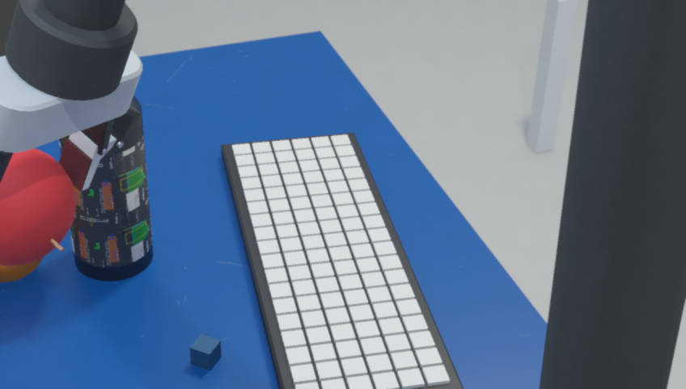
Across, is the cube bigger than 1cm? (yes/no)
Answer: yes
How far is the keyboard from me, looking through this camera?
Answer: From where the picture was taken, the keyboard is about 93cm away.
